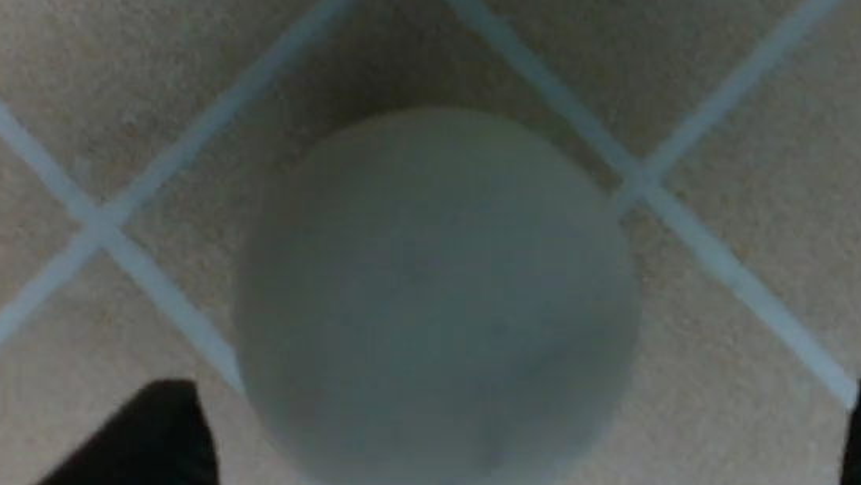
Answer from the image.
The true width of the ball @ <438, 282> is 3.6 cm.
